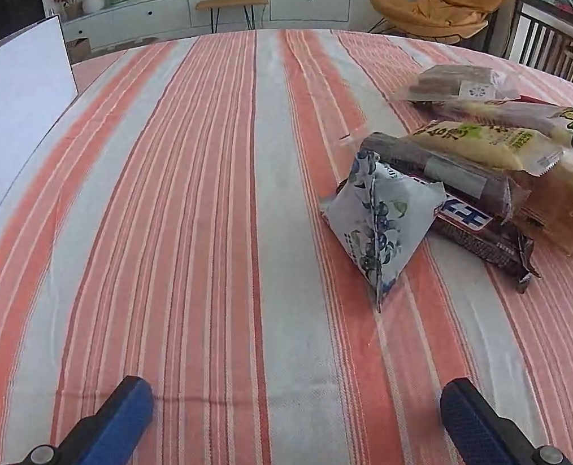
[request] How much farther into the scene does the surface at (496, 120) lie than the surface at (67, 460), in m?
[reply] about 0.121 meters
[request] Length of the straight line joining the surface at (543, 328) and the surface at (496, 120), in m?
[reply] about 0.124 meters
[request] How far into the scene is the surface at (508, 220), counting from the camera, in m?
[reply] about 0.140 meters
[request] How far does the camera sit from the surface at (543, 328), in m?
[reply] about 0.121 meters
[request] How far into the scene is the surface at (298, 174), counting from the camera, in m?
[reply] about 0.190 meters
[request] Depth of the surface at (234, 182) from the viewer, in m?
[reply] about 0.185 meters
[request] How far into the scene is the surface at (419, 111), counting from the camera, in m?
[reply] about 0.257 meters
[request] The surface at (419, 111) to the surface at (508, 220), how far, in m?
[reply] about 0.149 meters
